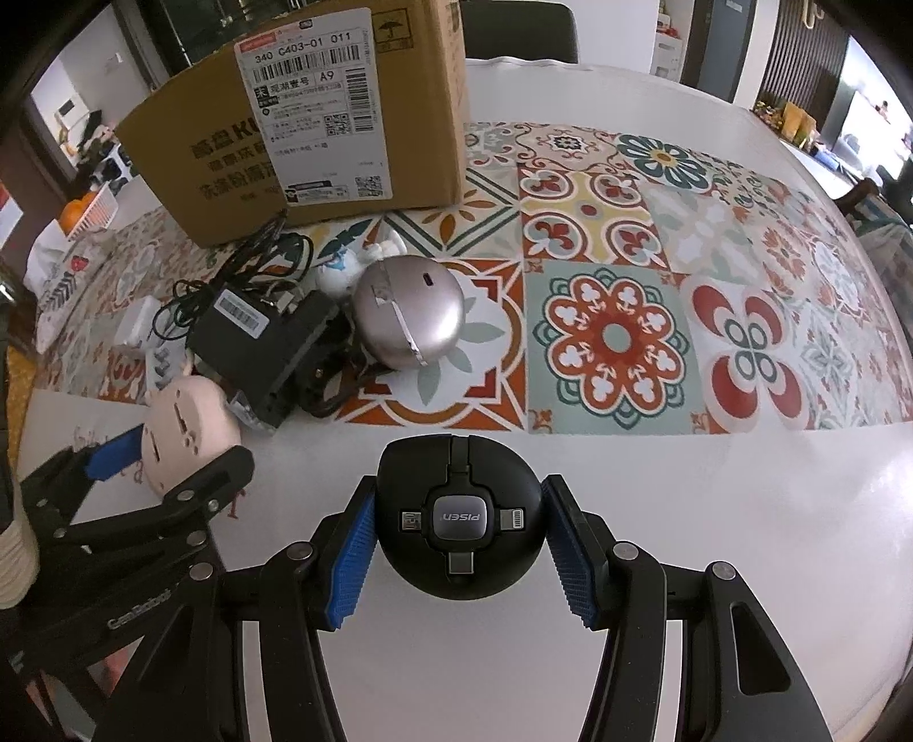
Prompt: Would you mind estimating how wide the silver mouse near 407,302 is?
Response: I'd estimate 49 millimetres.

Prompt: Range to the cardboard box near 220,173?
Response: Approximately 152 millimetres.

